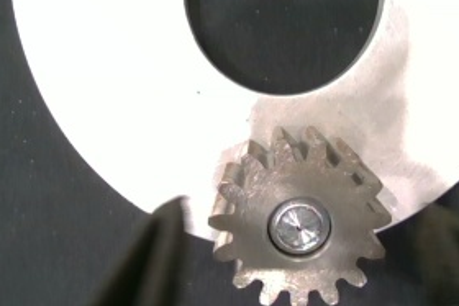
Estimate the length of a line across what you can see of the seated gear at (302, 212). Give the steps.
True span ≈ 3.7 cm
Edges: (257, 280), (347, 146)
Span in pixels = √((347 - 257)² + (280 - 146)²) = 161 px
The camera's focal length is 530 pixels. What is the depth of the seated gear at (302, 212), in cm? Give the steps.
Distance = focal length × true span / span in pixels = 530 × 3.7 / 161 = 12.2 cm
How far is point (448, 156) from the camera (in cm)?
14.7
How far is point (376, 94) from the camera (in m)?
0.141
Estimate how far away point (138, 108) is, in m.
0.141
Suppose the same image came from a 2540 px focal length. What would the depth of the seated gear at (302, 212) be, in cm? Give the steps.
Distance = focal length × true span / span in pixels = 2540 × 3.7 / 161 = 58.4 cm
